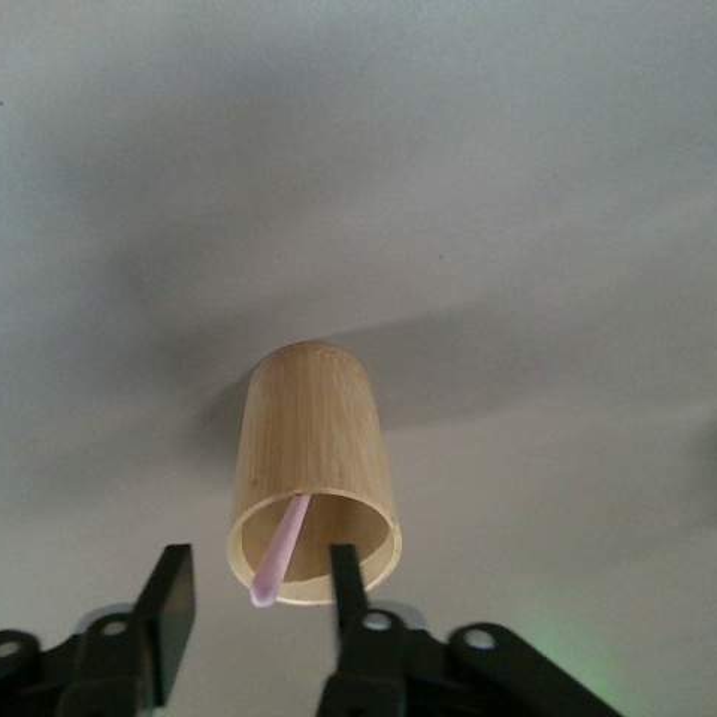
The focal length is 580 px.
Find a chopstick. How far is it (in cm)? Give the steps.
Location: (284, 545)
Endpoints: (258, 606), (297, 493)
Size in pixels = sqrt((297 - 258)**2 + (606 - 493)**2) = 120 px
Real size ~ 5.5 cm
Distance from the camera = focal length * real size / size in pixels = 580 * 5.5 / 120 = 26.6 cm
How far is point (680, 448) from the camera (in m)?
0.402
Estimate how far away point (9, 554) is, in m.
0.463
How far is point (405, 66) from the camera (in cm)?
27.6
